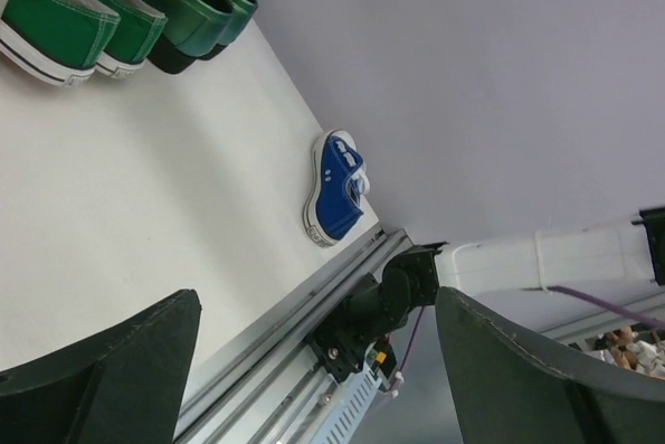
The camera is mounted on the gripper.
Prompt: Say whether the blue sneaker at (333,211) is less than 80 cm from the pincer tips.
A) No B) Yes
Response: B)

